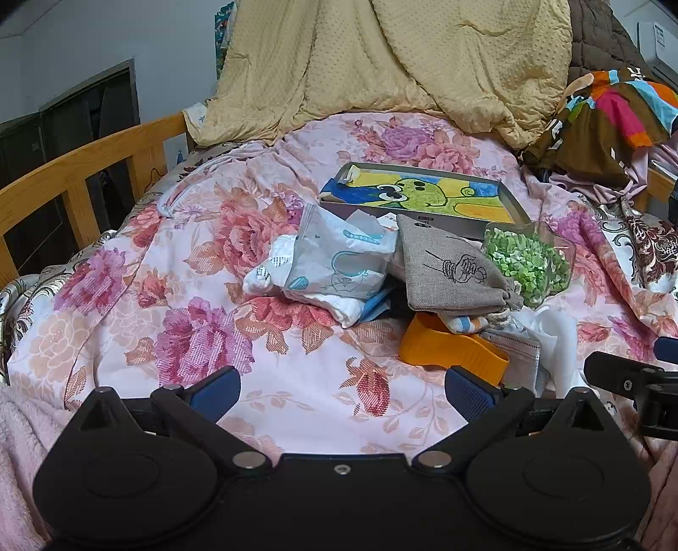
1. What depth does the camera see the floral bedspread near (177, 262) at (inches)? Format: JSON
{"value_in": 12.1}
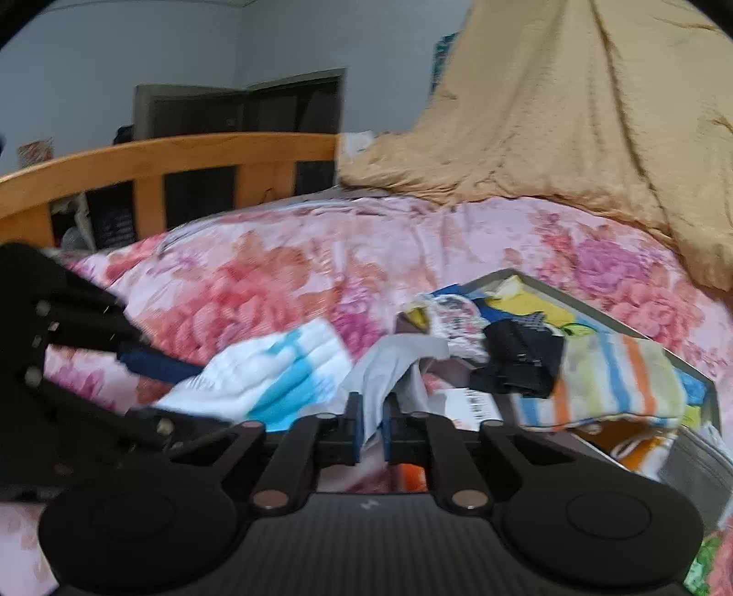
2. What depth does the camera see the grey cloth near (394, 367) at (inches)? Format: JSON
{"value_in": 5.9}
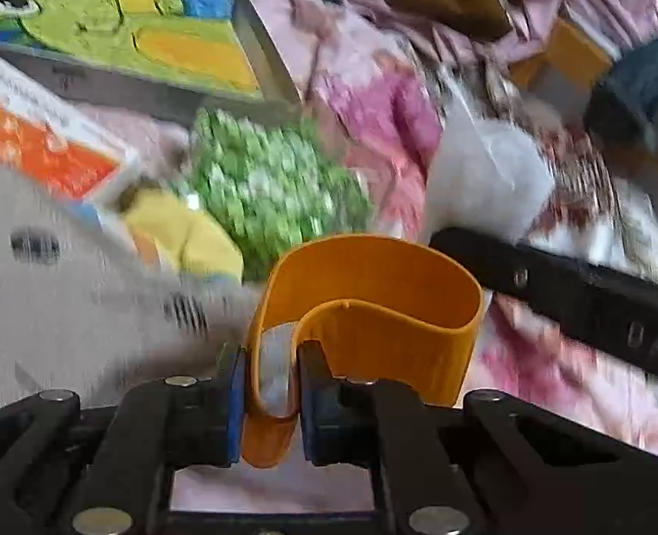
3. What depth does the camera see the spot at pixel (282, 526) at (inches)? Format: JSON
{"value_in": 2.5}
